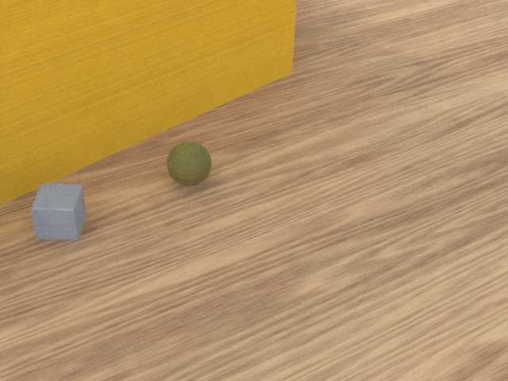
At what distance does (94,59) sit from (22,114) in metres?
0.077

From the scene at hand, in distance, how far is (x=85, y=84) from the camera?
63.9 cm

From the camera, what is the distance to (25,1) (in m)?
0.564

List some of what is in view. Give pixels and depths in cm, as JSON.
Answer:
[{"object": "ball", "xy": [189, 163], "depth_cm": 63.6}]

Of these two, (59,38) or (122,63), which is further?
(122,63)

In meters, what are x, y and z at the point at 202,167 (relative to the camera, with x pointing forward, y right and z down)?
(0.641, -0.044, -0.020)

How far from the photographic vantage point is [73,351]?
1.677 ft

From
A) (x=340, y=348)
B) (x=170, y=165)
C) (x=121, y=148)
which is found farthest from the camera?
(x=121, y=148)

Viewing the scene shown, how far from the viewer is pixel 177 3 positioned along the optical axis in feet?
2.194

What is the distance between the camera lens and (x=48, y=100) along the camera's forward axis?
2.033 feet

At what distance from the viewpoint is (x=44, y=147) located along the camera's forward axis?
0.639m

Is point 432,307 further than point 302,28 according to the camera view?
No

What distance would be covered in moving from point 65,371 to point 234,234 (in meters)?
0.180

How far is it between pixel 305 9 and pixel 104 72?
0.399 meters

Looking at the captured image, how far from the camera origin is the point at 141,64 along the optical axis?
2.207 ft

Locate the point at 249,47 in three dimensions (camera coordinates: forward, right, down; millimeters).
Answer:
(763, -4, -148)

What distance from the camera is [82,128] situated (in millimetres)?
660

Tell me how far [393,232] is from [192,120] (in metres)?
0.246
